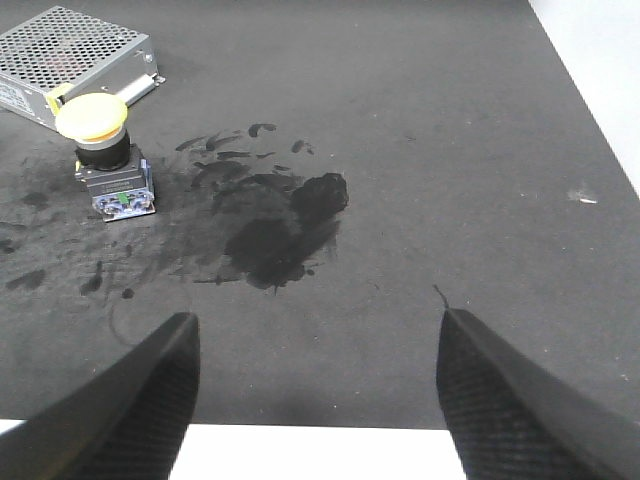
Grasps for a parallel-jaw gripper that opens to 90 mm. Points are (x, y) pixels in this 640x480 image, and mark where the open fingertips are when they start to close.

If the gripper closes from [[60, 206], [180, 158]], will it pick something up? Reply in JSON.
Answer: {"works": false, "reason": "slips"}

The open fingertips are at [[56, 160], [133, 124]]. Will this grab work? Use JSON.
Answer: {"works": true}

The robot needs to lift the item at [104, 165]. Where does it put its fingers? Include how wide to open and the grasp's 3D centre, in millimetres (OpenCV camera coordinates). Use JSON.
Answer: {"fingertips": [[47, 175], [164, 133]], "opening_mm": 71, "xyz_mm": [-128, -43, 302]}

